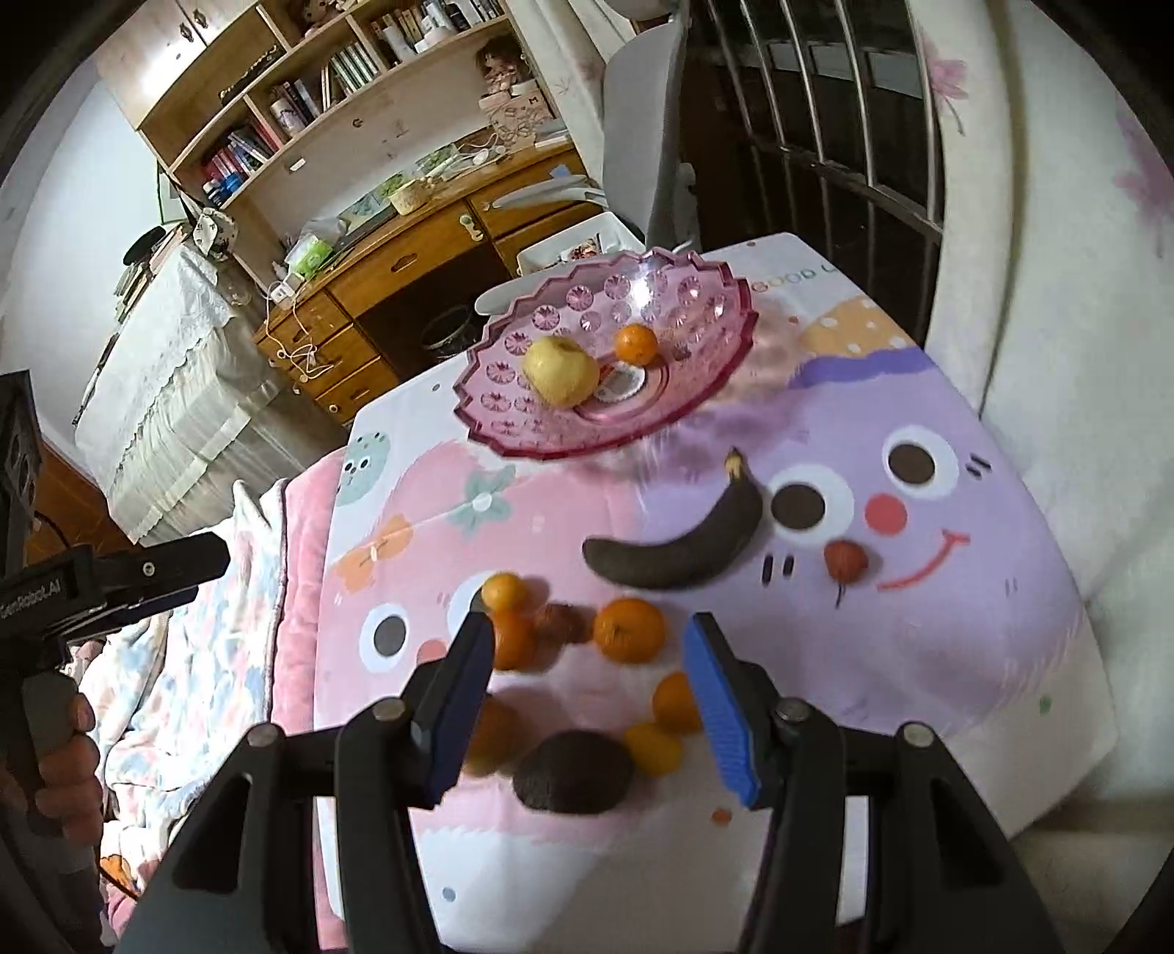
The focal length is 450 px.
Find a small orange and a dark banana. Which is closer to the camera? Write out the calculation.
Small orange: at (636, 344), depth ≈ 39.0 cm
Dark banana: at (679, 546), depth ≈ 28.6 cm
Depths: 28.6 < 39.0
Answer: dark banana
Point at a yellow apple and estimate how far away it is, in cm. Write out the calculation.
Pixel: (560, 370)
Endpoints: (538, 396), (580, 347)
Span in the image = sqrt((580 - 538)^2 + (396 - 347)^2) = 65 px
Physical span ≈ 5.8 cm
Depth = focal length * physical span / span in the image = 450 * 5.8 / 65 = 40.2 cm
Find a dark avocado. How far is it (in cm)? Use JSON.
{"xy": [574, 770], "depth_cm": 21.0}
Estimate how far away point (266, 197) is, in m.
1.076
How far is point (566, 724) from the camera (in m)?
0.277
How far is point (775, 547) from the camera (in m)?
0.288
